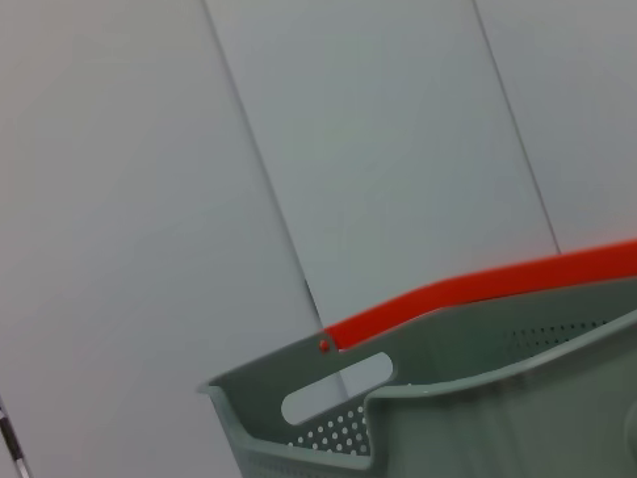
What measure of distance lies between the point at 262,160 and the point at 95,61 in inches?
8.56

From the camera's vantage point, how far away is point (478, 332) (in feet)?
2.23

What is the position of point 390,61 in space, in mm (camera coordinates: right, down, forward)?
(65, -160, 720)

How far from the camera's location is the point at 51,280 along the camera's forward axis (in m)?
0.85

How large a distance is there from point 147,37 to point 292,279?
1.075 feet

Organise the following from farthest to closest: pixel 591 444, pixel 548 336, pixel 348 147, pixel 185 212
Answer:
1. pixel 185 212
2. pixel 348 147
3. pixel 548 336
4. pixel 591 444

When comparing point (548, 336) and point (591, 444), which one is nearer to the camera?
point (591, 444)

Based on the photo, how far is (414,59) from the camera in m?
0.69

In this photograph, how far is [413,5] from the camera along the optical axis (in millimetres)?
678

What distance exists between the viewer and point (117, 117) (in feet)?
2.98

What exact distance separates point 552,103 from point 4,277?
573 millimetres

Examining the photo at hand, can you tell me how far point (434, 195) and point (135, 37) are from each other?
421 millimetres

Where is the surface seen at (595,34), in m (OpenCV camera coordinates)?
(0.184, -0.136, 0.535)

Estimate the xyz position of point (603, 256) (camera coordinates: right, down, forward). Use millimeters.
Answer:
(201, 13, 559)

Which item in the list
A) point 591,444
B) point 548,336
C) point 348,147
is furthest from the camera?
point 348,147

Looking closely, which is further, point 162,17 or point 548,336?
point 162,17

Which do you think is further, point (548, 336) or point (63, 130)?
point (63, 130)

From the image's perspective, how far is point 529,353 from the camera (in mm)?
635

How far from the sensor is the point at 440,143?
27.41 inches

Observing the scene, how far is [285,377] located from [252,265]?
0.32 meters

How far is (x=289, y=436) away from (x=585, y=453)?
1.173 ft

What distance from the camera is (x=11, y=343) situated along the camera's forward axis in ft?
2.72

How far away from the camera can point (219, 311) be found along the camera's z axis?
36.48 inches
